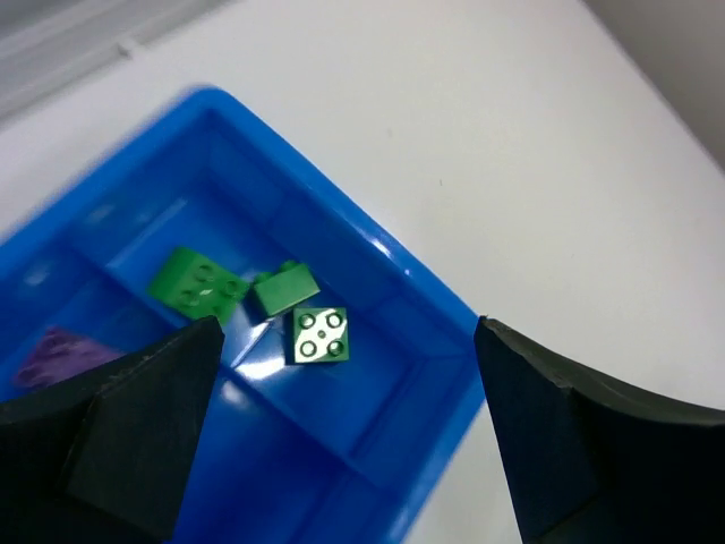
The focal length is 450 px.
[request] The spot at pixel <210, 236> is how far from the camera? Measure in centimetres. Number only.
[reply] 26.9
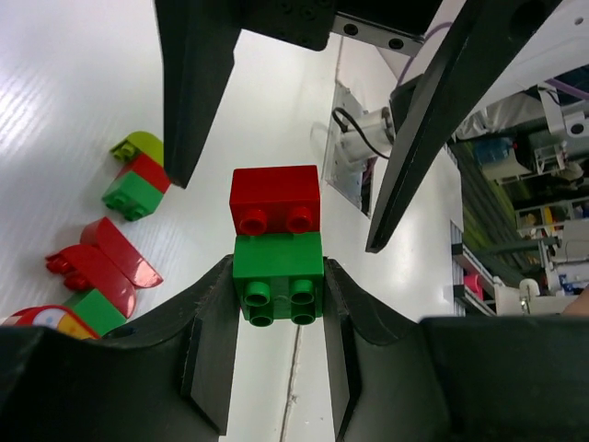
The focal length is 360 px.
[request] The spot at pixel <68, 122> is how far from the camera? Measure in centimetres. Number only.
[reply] 27.3
